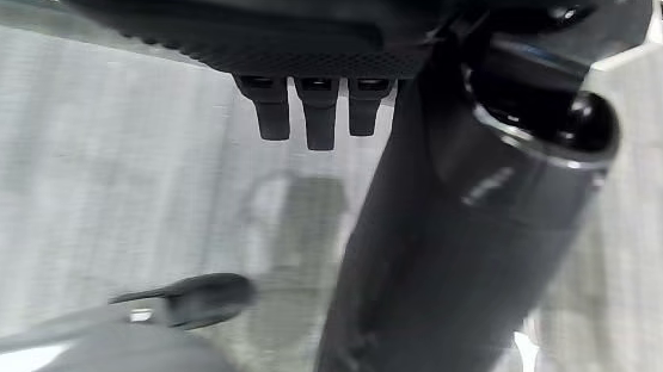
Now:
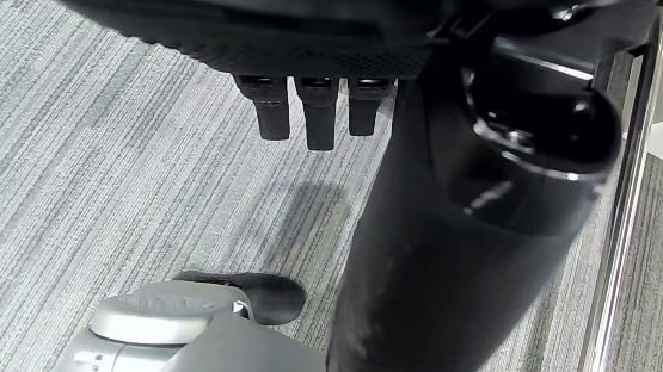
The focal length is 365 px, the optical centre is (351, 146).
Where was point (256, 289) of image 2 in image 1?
[197, 292]
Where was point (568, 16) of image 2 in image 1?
on the gripper
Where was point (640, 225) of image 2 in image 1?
hidden
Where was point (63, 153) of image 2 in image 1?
out of view
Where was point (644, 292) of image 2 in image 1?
hidden
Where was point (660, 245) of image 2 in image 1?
hidden
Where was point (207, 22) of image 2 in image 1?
on the gripper
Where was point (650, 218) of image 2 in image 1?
hidden
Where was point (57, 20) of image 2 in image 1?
out of view
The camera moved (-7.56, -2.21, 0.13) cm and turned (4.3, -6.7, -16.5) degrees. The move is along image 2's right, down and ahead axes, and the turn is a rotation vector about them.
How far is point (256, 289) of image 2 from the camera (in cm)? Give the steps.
In image 1: (197, 292)
Lens distortion: small
Without the rotation = (197, 292) rotated by (-4.3, 6.7, 16.5) degrees = (203, 273)
Disparity in x = 203 - 256 = -53 px
Pixels from centre = 203 - 351 = -148 px
Depth = (focal length * move right - pixels from centre * move ahead) / disparity = (365 * (-7.56) - (-148) * 0.13) / (-53) = (-2759.4 - (-19.24)) / (-53) = -2740.16 / (-53) = 51.7 cm
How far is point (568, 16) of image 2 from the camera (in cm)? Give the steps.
In image 1: it moves with the camera, so can't triangulate
Depth by eye ~ 5.9 cm
